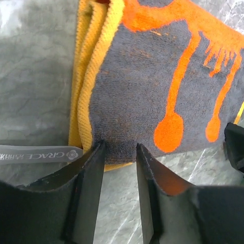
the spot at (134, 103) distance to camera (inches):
6
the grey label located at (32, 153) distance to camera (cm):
12
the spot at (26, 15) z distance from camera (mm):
103
